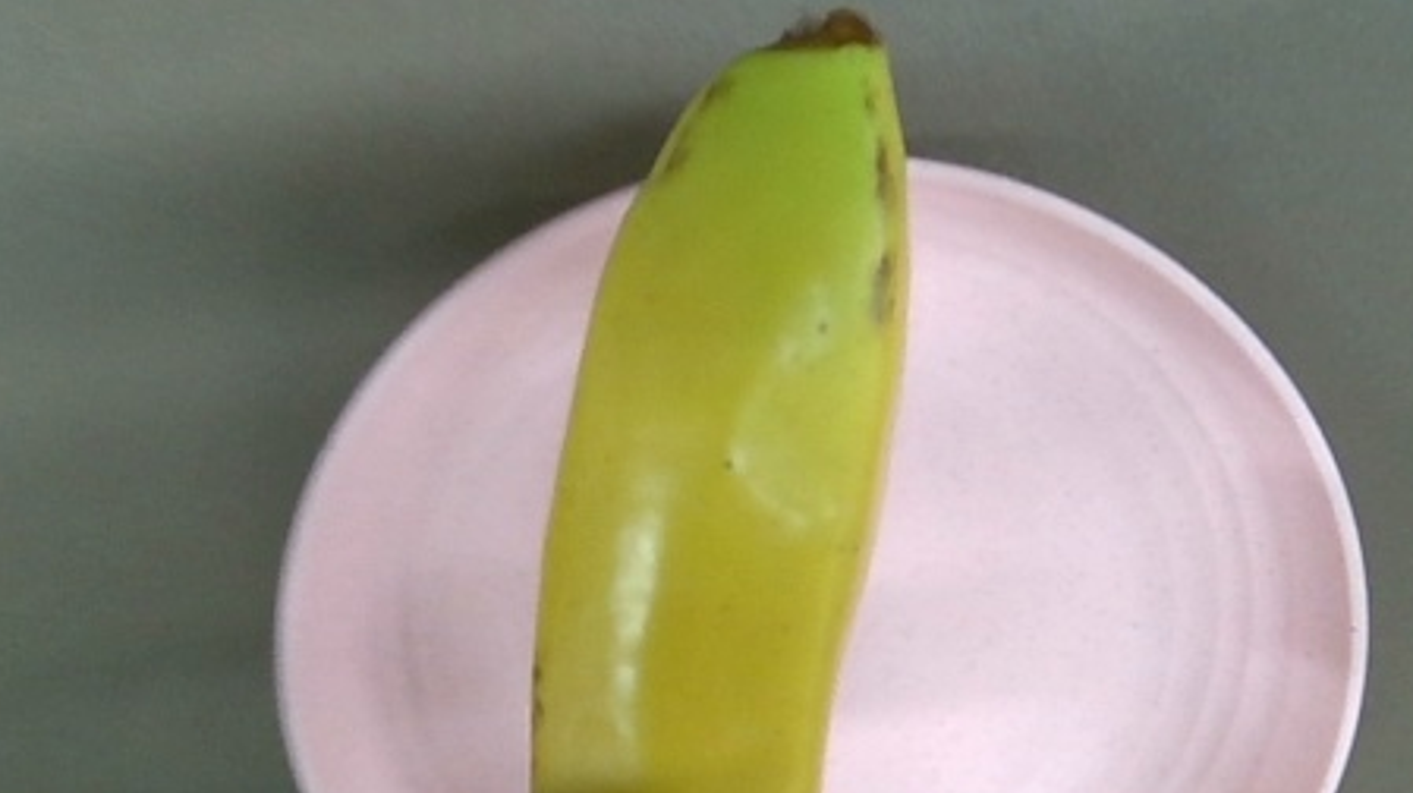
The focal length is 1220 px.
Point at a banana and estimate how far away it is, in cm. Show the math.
Pixel: (725, 457)
Edges: (541, 574), (850, 612)
Apparent span = √((850 - 541)² + (612 - 574)²) = 311 px
True span ≈ 3.4 cm
Distance from the camera = focal length × true span / apparent span = 1220 × 3.4 / 311 = 13.3 cm
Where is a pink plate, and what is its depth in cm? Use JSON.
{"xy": [1103, 693], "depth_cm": 24.3}
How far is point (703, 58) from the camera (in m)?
0.21
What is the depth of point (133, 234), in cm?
22.0
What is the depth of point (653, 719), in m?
0.13
